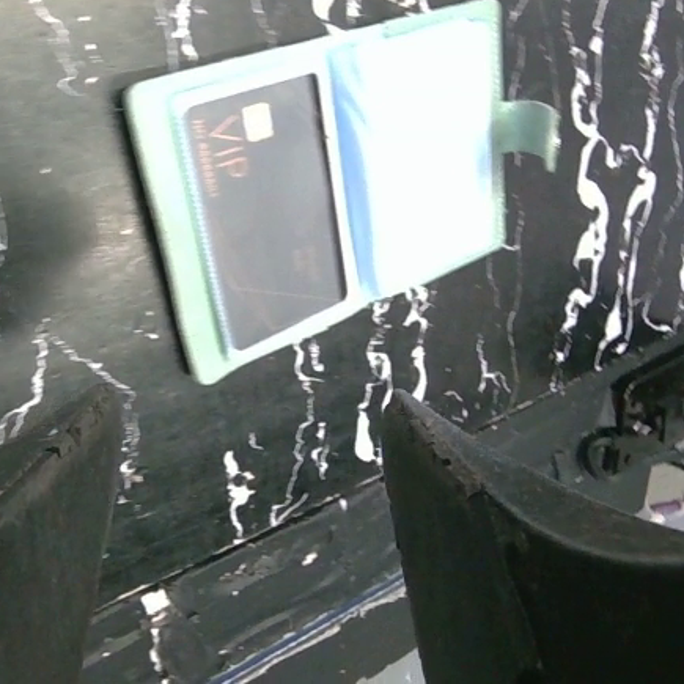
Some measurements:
How far is the dark credit card located at column 255, row 129 laterally from where the fingertips are?
=> It's 1 millimeter to the right.
Would the gripper have to move left or right to meet the card holder located at column 319, row 145?
=> Going by the photo, right.
tcp to the card holder located at column 319, row 145 along the approach axis, how far
=> Roughly 114 millimeters ahead of the tips.
I need the approach-axis distance from the fingertips to the dark credit card located at column 255, row 129.
=> Approximately 105 millimeters.
